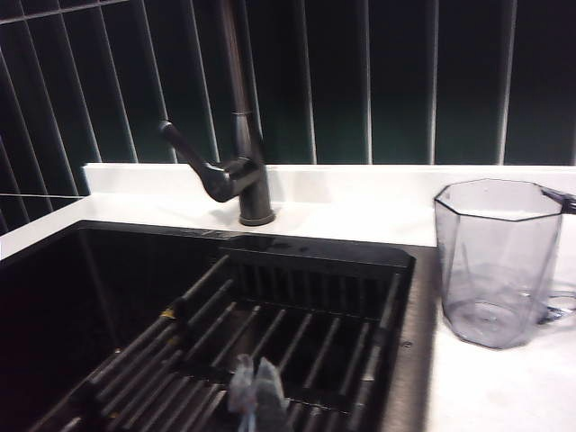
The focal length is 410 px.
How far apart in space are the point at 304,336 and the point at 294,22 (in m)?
0.373

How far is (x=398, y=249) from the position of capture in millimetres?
419

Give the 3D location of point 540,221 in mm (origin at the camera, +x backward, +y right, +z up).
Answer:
(-237, 142, -4)

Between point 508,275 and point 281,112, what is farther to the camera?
point 281,112

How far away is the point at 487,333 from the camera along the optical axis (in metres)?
0.280

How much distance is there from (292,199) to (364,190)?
0.351 ft

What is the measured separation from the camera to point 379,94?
0.504 meters

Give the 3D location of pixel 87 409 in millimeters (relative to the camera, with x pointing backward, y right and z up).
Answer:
(-296, -148, -140)

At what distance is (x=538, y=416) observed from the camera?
0.232m

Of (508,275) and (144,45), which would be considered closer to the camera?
(508,275)

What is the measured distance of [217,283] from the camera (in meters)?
0.452

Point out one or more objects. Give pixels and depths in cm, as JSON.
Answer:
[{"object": "faucet", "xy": [242, 170], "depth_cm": 48.2}, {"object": "mug", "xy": [499, 261], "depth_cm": 25.1}, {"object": "slatted rack", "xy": [306, 324], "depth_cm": 43.7}]

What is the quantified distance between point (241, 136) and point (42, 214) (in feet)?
1.783

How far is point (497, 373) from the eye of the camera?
26.5 cm

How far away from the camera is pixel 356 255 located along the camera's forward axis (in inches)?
16.47

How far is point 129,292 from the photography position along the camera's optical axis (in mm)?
584

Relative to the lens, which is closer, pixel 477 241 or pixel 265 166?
pixel 477 241

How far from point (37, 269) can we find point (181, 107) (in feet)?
0.956
